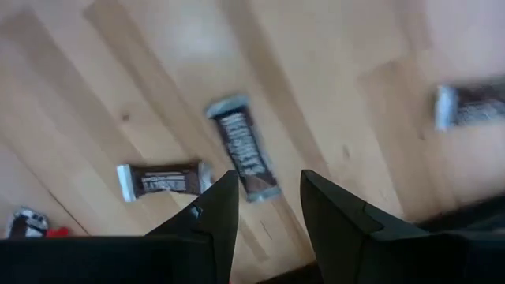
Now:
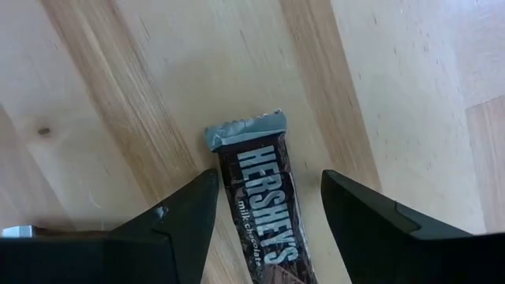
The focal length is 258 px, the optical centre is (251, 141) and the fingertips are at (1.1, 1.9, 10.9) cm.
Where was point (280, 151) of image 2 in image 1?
[244, 114]
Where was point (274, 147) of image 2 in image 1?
[241, 113]
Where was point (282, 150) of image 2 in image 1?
[245, 114]
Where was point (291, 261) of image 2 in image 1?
[260, 173]
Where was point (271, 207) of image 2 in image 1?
[245, 145]
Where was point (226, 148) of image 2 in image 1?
[217, 116]
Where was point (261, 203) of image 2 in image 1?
[239, 143]
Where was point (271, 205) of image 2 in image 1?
[245, 144]
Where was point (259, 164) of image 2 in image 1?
[234, 122]
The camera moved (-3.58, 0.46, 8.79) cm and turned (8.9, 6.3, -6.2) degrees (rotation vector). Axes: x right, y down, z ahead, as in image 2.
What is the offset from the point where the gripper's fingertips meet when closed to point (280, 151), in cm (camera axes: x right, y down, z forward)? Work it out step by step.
Same point in image 1: (244, 114)
Lens distortion: small
With the camera's turn undone = (244, 114) rotated by (-8.9, -6.3, 6.2) degrees = (216, 152)
Shift in x = 216 − 280 = -64 px
Pixels from centre = 216 − 251 = -35 px
Depth = (focal length × move right − pixels from centre × move ahead) / shift = (258 × (-3.58) − (-35) × 8.79) / (-64) = (-923.64 − (-307.65)) / (-64) = -615.99 / (-64) = 9.6 cm
Right of the camera = (x − centre x) × depth / focal length = (280 − 251) × 9.6 / 258 = 1.1 cm
Down from the camera = (y − centre y) × depth / focal length = (151 − 141) × 9.6 / 258 = 0.4 cm
From the fingertips = (right, down, depth) − fingertips = (1.1, 0.4, 9.6) − (1.1, 1.9, 10.9) = (0.0, -1.5, -1.3) cm
Between the fingers? no
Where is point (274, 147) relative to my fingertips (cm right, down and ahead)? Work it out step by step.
Same point in image 1: (241, 113)
Lens distortion: small
With the camera's turn undone = (241, 113) rotated by (-8.9, -6.3, 6.2) degrees = (213, 151)
Shift in x = 213 − 274 = -61 px
Pixels from centre = 213 − 251 = -38 px
Depth = (focal length × move right − pixels from centre × move ahead) / shift = (258 × (-3.58) − (-38) × 8.79) / (-61) = (-923.64 − (-334.02)) / (-61) = -589.62 / (-61) = 9.7 cm
Right of the camera = (x − centre x) × depth / focal length = (274 − 251) × 9.7 / 258 = 0.9 cm
Down from the camera = (y − centre y) × depth / focal length = (147 − 141) × 9.7 / 258 = 0.2 cm
From the fingertips = (right, down, depth) − fingertips = (0.9, 0.2, 9.7) − (1.1, 1.9, 10.9) = (-0.2, -1.7, -1.2) cm
Between the fingers? no
